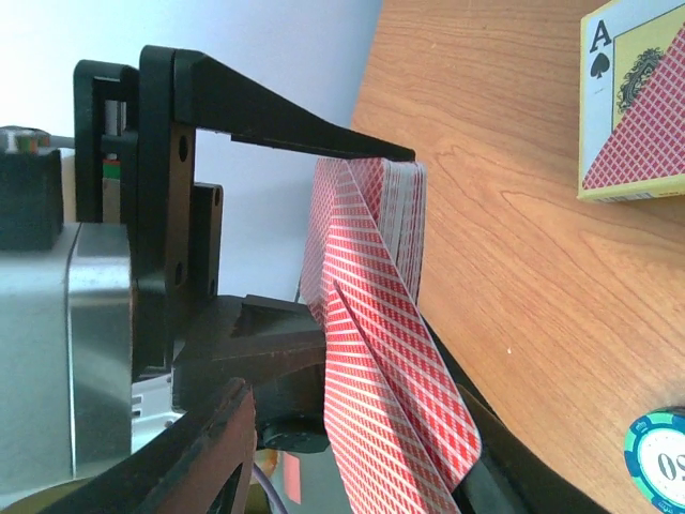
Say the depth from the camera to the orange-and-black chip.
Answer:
orange-and-black chip not visible
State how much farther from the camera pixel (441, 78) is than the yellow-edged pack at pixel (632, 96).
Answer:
roughly 16.5 centimeters
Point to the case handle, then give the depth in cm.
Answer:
case handle not found
